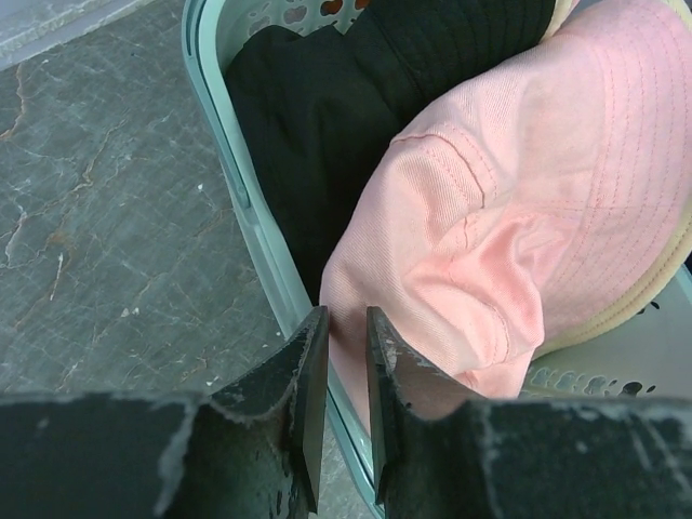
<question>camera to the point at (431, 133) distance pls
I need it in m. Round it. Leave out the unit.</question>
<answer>0.14</answer>
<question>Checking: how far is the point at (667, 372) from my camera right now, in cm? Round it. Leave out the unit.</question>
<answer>21</answer>
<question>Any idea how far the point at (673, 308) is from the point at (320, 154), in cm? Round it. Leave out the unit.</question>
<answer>20</answer>
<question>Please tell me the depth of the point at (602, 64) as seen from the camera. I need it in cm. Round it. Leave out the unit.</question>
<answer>17</answer>
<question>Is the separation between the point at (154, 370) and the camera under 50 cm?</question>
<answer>Yes.</answer>
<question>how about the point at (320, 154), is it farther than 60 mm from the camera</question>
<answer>Yes.</answer>
